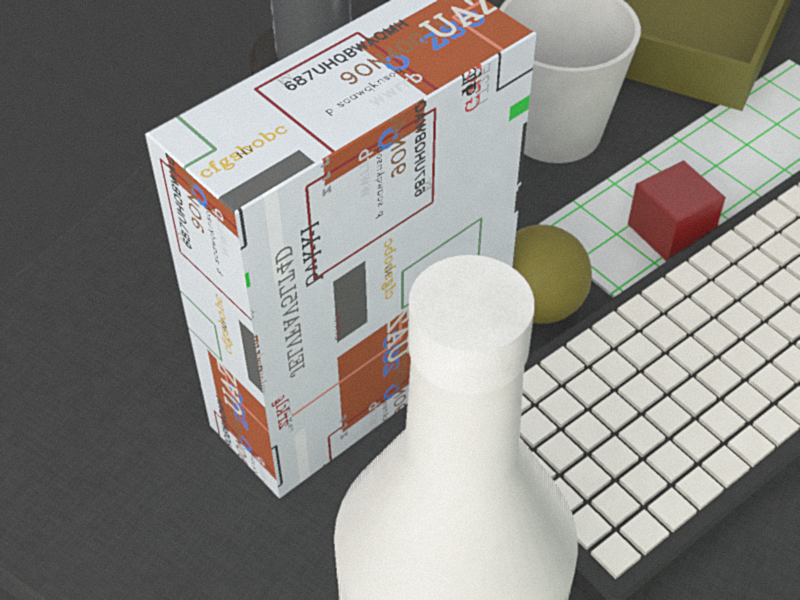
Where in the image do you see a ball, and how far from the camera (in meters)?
[552,270], 0.629 meters

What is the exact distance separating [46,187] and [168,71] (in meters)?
0.273

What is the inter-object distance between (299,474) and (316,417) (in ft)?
0.129

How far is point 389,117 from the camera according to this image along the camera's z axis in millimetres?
473

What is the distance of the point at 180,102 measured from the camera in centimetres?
170.6

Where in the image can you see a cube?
(674, 209)

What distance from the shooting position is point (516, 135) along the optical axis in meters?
0.546

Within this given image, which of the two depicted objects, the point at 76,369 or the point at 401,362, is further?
the point at 76,369

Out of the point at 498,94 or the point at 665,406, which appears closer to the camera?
the point at 498,94

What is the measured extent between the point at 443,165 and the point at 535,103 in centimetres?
20.8

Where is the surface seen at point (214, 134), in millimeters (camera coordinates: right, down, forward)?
(-72, -64, 467)

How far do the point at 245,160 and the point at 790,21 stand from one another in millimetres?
526

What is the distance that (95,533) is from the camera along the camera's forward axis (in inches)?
23.05

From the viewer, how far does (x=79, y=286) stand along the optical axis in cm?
68.7

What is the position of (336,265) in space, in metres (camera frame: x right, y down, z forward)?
(-0.027, -0.015, 0.507)

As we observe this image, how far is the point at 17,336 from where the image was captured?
664 millimetres

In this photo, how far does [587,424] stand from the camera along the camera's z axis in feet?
1.975

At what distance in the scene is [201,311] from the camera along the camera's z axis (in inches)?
21.00

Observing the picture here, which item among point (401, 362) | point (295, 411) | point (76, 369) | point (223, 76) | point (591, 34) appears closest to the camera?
point (295, 411)
